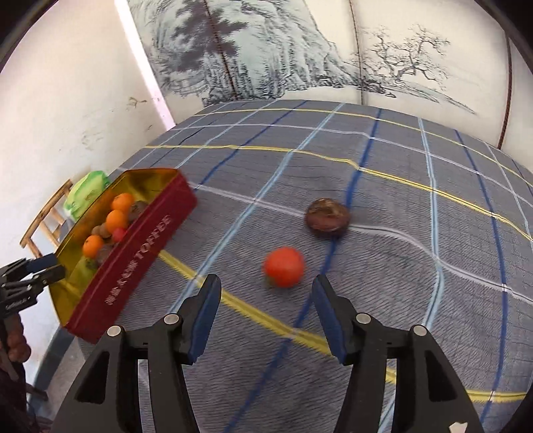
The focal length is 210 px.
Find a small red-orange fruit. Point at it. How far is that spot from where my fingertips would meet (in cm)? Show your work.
Where the fingertips would meet: at (266, 282), depth ≈ 12.9 cm
Small red-orange fruit: at (283, 266), depth ≈ 14.6 cm
Ahead = object depth − fingertip depth = 14.6 − 12.9 = 1.7 cm
Right of the fingertips ≈ 1.2 cm
Down from the fingertips ≈ -0.7 cm
Distance = √(ahead² + right² + down²) = √(1.7² + 1.2² + (-0.7)²) = 2.2 cm
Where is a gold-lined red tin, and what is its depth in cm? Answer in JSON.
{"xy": [143, 239], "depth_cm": 19.2}
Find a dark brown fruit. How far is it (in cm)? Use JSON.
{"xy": [328, 218], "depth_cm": 17.1}
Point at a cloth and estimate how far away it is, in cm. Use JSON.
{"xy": [433, 266], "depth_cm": 12.5}
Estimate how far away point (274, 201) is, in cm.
23.2
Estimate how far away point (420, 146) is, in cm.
26.0
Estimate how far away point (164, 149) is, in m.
0.460
